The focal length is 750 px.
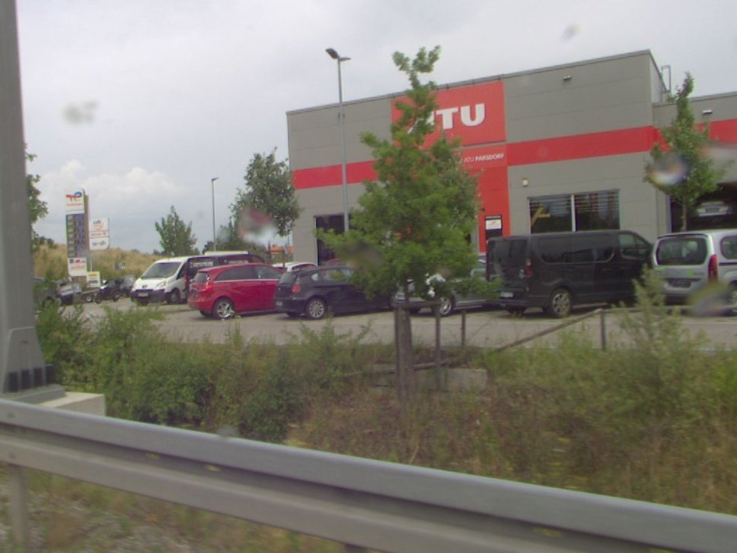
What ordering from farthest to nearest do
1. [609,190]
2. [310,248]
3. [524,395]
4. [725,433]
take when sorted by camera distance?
1. [310,248]
2. [609,190]
3. [524,395]
4. [725,433]

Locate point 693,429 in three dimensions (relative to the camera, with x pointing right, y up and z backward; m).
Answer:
(4.20, -1.93, -10.61)

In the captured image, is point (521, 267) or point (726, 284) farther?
point (521, 267)

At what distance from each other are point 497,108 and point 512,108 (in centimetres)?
69

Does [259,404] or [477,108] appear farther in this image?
[477,108]

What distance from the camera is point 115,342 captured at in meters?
15.7

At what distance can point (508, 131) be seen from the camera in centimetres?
3570

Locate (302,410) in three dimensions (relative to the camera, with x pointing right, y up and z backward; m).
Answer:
(-1.17, -2.22, -12.98)

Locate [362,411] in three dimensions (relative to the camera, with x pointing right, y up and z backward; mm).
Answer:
(-129, -2212, -12973)

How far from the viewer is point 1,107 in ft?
19.2

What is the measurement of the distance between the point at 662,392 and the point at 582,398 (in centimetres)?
131

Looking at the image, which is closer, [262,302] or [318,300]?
[318,300]

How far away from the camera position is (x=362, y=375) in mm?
13670

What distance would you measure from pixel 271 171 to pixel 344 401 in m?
14.1

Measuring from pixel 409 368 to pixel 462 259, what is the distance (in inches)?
74.9

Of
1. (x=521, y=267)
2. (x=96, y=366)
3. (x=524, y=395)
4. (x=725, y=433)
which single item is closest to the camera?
(x=725, y=433)

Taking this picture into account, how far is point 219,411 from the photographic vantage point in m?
13.9

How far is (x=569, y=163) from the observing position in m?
34.7

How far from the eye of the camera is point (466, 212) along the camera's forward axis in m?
23.5

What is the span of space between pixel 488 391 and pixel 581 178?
23631 millimetres

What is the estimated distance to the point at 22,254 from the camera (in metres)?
5.98

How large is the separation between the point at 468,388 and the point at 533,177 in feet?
78.0

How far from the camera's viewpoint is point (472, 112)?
36.3 m
